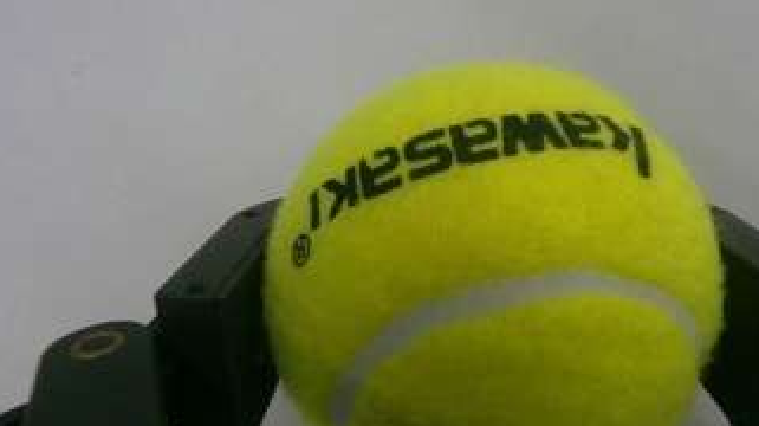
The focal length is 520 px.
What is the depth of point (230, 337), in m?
0.07
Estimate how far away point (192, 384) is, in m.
0.07
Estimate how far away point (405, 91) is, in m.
0.07
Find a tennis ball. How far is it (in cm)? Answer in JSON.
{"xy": [492, 268], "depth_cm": 5.5}
